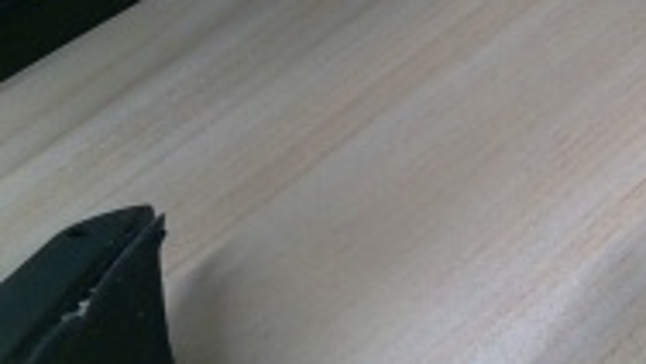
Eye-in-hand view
[INFO] estimated depth of the bench at (537, 101): 4.8 inches.
[INFO] the surface at (359, 97) behind the surface at (434, 331) (depth): 0.8 inches.
[INFO] distance camera to the surface at (63, 46): 5.2 inches.
[INFO] the surface at (73, 166) depth value: 4.7 inches.
[INFO] real distance the bench at (537, 101) to the surface at (218, 321): 2.5 inches.
[INFO] Euclidean distance the surface at (73, 166) to the surface at (644, 166): 3.5 inches.
[INFO] camera-to-surface at (644, 166) distance: 4.5 inches.
